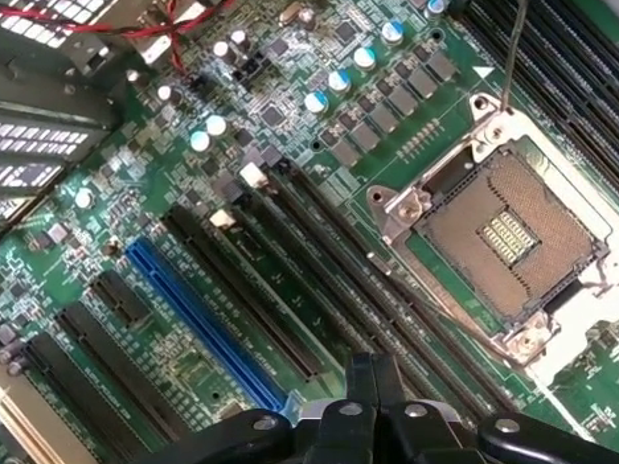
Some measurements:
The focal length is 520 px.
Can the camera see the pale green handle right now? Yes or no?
No.
